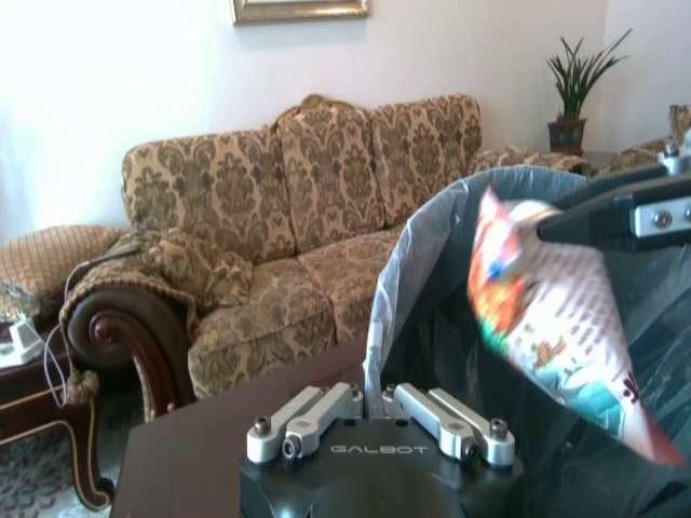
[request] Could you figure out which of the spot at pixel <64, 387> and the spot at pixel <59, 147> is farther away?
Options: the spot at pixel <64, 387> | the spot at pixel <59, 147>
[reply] the spot at pixel <59, 147>
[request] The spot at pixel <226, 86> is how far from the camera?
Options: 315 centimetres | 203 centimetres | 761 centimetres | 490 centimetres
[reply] 203 centimetres
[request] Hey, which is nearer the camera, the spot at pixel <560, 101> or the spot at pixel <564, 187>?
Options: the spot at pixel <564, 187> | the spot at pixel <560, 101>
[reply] the spot at pixel <564, 187>
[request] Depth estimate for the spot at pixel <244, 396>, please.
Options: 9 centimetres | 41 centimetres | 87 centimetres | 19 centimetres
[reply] 87 centimetres
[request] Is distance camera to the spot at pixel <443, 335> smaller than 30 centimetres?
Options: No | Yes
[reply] Yes
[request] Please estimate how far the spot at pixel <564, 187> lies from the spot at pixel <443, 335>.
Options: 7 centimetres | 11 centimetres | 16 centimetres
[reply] 11 centimetres
